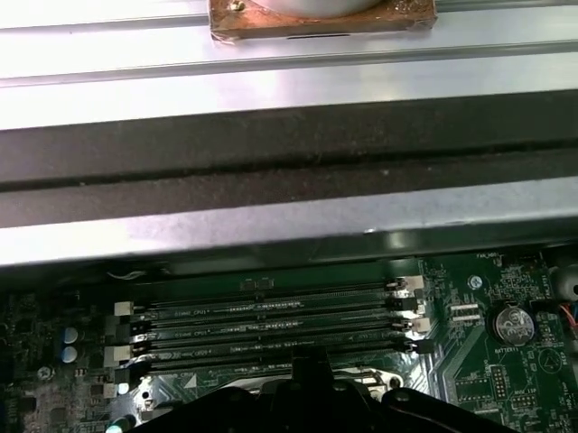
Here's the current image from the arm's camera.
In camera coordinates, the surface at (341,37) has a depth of 25.0 cm.
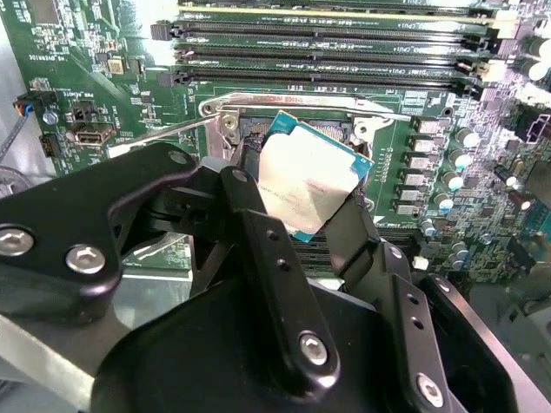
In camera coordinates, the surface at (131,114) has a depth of 18.5 cm.
